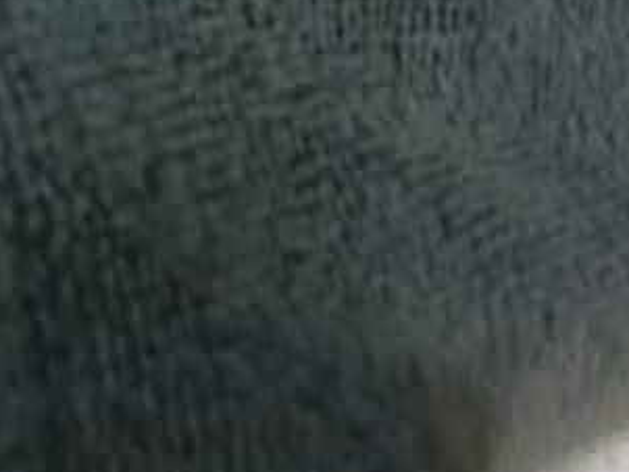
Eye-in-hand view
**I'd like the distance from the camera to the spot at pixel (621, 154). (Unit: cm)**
15.1 centimetres

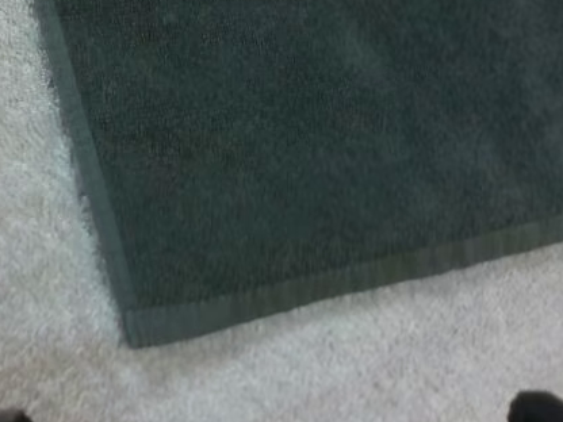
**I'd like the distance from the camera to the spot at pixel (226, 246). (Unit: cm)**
32.0 centimetres

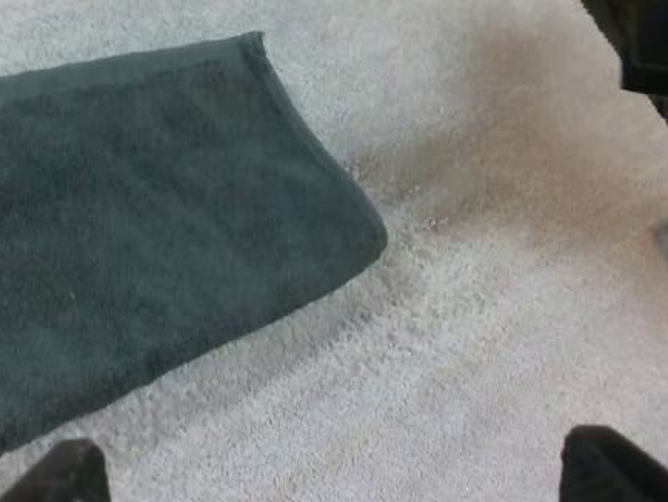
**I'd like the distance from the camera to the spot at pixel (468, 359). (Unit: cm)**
46.1 centimetres

